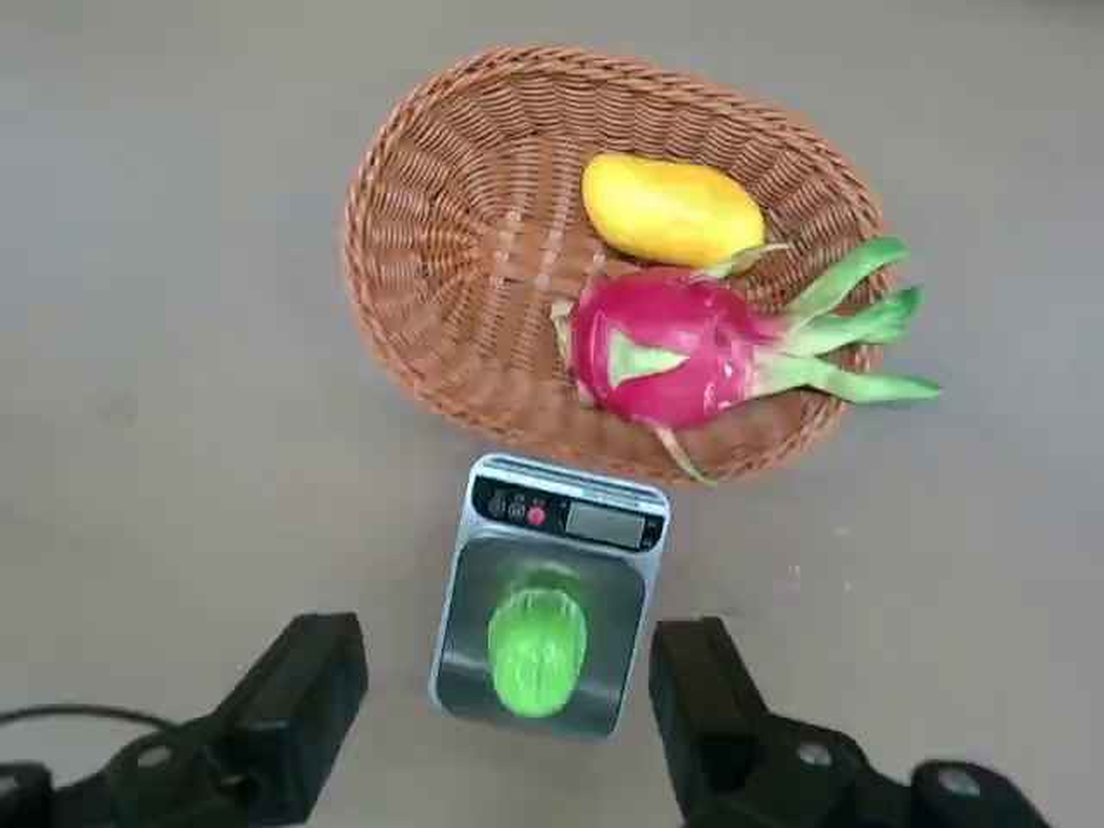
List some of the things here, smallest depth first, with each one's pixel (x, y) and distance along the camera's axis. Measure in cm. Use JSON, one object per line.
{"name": "pink dragon fruit", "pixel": [666, 351], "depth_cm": 35.6}
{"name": "yellow mango", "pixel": [687, 214], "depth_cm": 40.4}
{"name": "brown wicker basket", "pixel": [464, 216], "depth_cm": 47.0}
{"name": "silver digital scale", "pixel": [554, 570], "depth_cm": 48.4}

